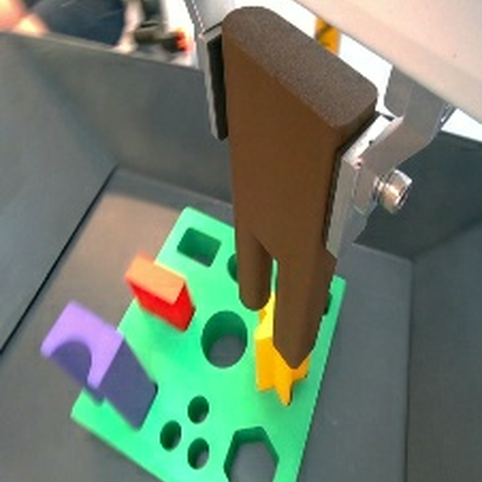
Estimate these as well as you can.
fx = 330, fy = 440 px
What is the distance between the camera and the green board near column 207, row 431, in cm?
33.2 centimetres
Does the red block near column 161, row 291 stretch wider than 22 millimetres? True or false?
true
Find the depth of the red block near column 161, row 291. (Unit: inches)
13.6 inches
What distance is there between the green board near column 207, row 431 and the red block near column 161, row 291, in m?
0.117 metres
